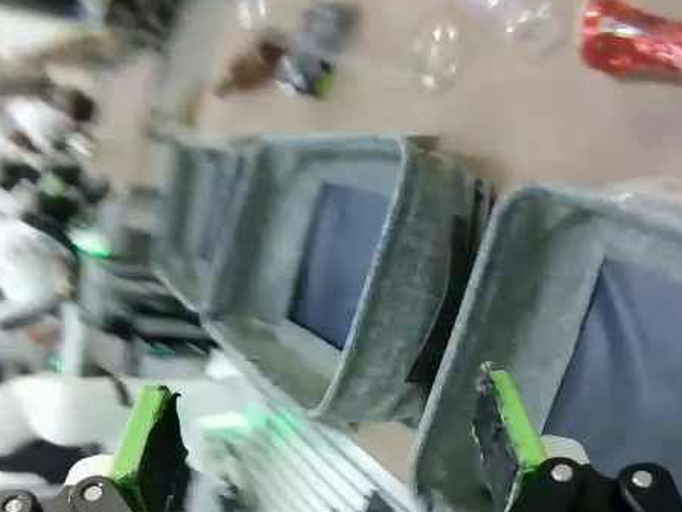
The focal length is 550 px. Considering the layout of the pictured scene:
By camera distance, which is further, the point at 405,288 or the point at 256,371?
the point at 256,371

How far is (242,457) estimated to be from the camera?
0.975 meters

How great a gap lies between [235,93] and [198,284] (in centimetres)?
32.3

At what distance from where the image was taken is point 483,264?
32.1cm

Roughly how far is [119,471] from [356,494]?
67.7 centimetres

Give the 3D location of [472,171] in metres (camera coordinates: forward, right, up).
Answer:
(0.452, 0.110, 0.070)

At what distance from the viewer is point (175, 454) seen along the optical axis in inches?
5.24

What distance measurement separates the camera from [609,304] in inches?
12.85

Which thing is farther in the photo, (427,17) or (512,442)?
(427,17)

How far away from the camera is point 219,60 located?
39.57 inches

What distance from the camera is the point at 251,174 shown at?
2.013ft

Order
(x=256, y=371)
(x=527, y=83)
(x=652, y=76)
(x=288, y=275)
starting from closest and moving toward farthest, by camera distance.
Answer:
(x=652, y=76), (x=527, y=83), (x=256, y=371), (x=288, y=275)

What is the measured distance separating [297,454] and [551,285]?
0.613 m

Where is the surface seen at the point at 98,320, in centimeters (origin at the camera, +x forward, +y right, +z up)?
(263.3, -123.5, -33.0)

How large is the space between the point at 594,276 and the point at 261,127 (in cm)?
58.5

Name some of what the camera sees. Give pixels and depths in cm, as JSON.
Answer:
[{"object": "red can", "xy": [667, 40], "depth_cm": 27.1}]

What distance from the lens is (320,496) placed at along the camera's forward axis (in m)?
0.786

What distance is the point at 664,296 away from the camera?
0.294m
